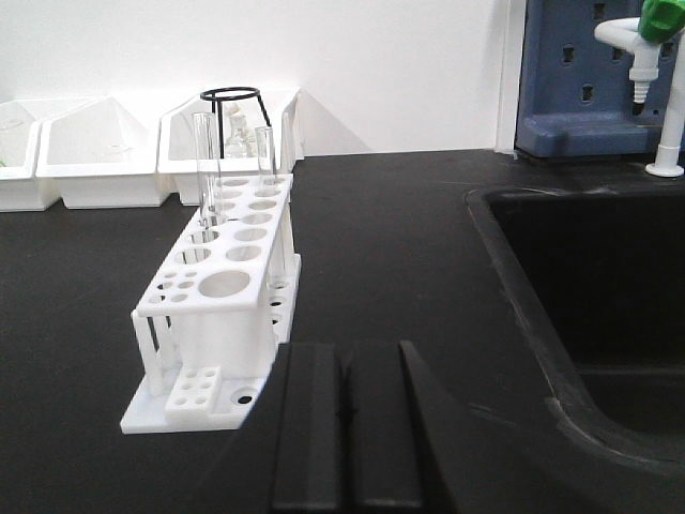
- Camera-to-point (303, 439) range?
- 0.082 metres
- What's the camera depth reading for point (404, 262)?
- 0.535 metres
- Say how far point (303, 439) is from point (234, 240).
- 0.301 metres
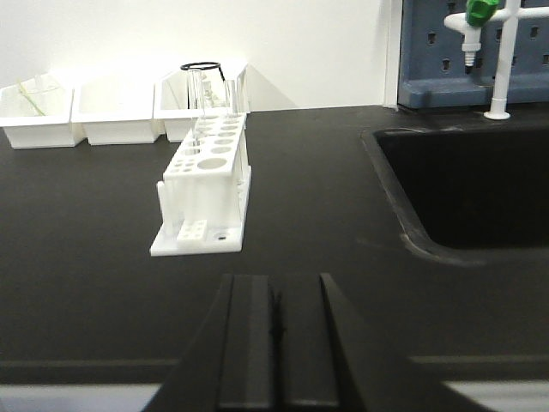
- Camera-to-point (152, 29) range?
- 0.946 metres
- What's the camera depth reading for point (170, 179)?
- 0.429 metres
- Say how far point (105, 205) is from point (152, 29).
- 0.523 metres
